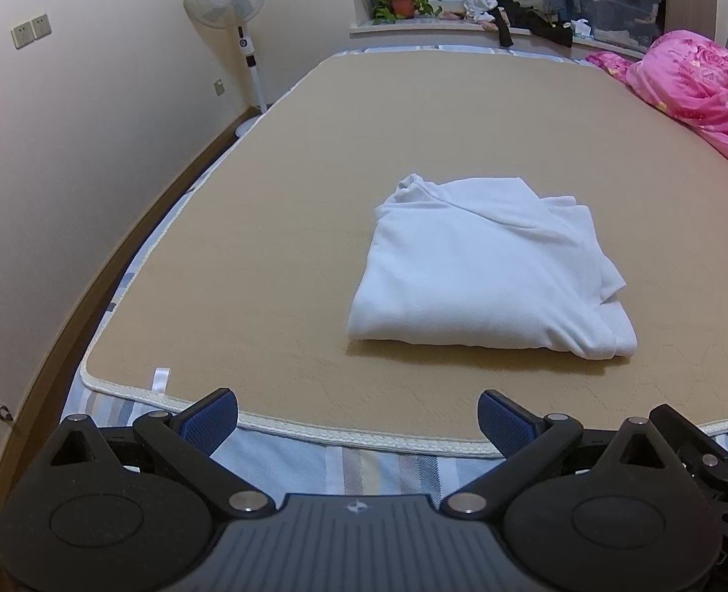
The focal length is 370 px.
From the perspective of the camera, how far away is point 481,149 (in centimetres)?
65.9

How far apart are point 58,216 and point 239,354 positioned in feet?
4.630

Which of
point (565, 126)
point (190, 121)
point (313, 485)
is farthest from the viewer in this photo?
point (190, 121)

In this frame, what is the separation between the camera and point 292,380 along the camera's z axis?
37.1cm

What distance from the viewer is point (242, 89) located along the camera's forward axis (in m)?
2.080

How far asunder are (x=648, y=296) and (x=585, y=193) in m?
0.233

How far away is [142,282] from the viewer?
1.695 ft

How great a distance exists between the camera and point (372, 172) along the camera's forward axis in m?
0.636

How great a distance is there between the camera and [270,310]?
0.441 meters

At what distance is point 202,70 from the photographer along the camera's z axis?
174.4cm

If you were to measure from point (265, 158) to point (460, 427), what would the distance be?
2.168ft

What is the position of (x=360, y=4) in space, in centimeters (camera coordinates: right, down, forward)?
(0.0, -176.9, 177.0)

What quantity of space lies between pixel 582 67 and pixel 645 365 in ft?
4.870

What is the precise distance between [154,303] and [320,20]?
6.802ft

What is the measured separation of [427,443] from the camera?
1.008 feet

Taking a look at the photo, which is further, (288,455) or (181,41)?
(181,41)

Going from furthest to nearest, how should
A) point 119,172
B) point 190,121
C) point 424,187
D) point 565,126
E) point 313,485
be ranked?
point 190,121 → point 119,172 → point 565,126 → point 424,187 → point 313,485

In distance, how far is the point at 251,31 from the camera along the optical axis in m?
1.813

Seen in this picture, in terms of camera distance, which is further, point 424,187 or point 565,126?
point 565,126

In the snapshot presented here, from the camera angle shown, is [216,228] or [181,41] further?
[181,41]

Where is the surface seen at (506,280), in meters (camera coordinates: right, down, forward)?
(0.145, -0.017, 0.362)

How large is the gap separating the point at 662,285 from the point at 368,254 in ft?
1.352

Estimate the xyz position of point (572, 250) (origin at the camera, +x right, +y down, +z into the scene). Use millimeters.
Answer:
(234, -52, 371)
